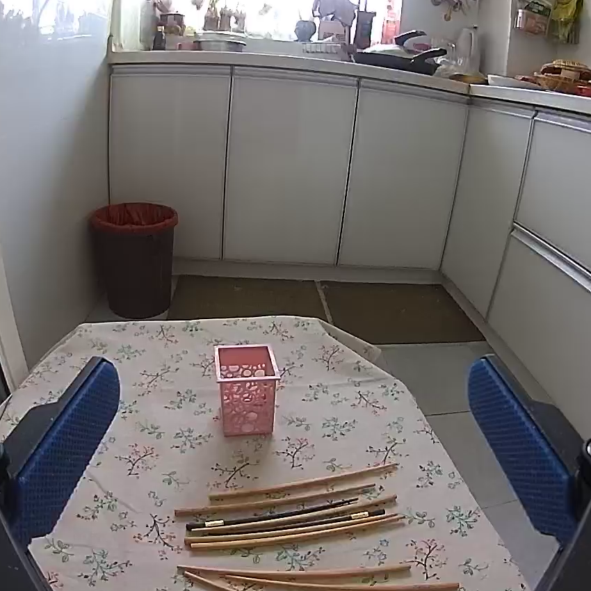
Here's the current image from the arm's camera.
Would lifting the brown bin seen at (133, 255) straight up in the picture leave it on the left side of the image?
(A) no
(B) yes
(B)
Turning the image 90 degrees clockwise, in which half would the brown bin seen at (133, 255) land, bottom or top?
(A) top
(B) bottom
(A)
